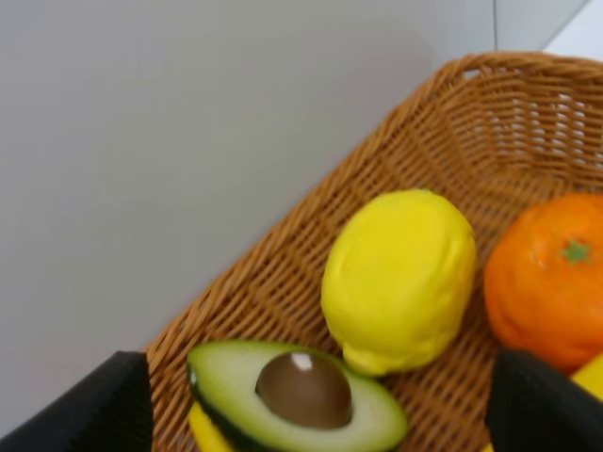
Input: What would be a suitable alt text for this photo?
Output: A wicker basket of fruit seen between two dark gripper fingers.
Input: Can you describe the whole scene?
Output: A brown woven basket sits against a plain grey surface and holds a halved avocado, a yellow lemon-like fruit and an orange fruit, with more yellow items partly visible. Two dark, blurry gripper tips poke in at the bottom of the view.
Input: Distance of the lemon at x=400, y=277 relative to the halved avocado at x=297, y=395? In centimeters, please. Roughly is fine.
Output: 6 cm or so.
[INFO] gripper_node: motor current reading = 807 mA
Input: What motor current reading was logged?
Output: 807 mA
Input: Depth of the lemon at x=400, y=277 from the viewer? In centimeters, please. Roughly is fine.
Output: Estimated at 22 cm.
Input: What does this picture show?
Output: It shows a close view into a woven basket holding several fruits, including half an avocado with its pit.
